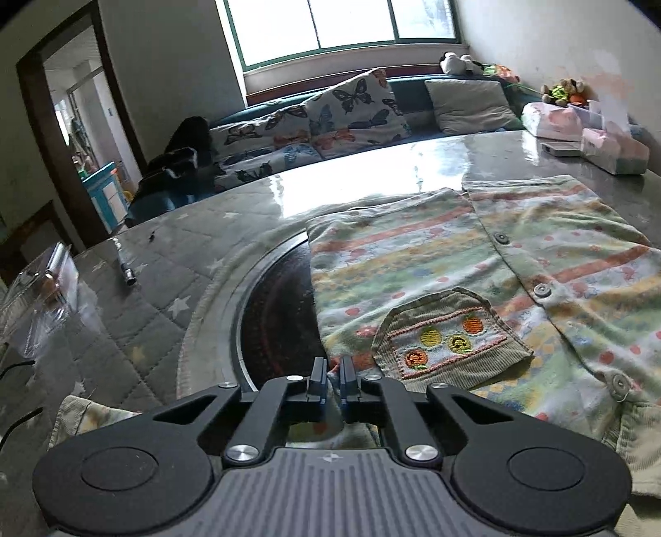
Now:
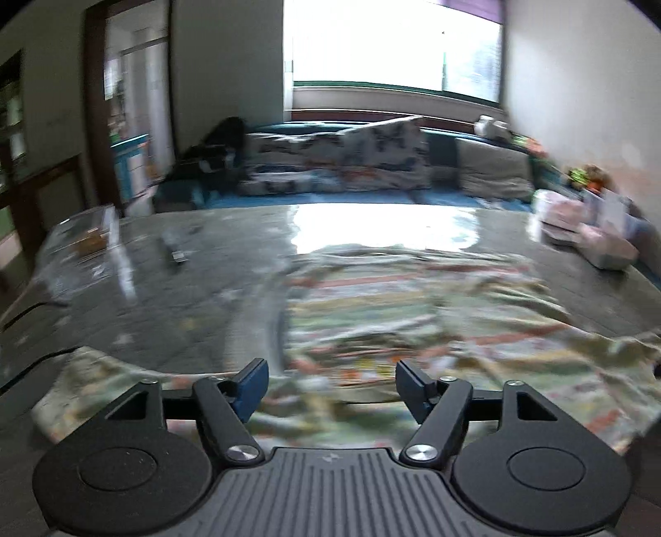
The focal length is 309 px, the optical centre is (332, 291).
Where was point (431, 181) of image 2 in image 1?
[409, 129]
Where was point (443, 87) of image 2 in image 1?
[396, 35]
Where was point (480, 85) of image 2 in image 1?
[434, 25]
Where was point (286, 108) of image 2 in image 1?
[243, 95]
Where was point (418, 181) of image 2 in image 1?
[395, 131]
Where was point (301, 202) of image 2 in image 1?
hidden
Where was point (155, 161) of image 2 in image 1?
[131, 183]
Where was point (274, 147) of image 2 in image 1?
[239, 135]
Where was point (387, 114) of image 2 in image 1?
[346, 74]
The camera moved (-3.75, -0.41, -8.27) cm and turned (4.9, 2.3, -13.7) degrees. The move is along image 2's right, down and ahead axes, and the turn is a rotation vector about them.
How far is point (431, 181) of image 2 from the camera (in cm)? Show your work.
Same point in image 1: (409, 129)
Lens distortion: too large to triangulate
Depth by eye ≈ 189.9 cm
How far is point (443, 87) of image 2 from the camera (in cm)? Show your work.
Same point in image 1: (396, 35)
Lens distortion: too large to triangulate
Depth by eye ≈ 233.0 cm
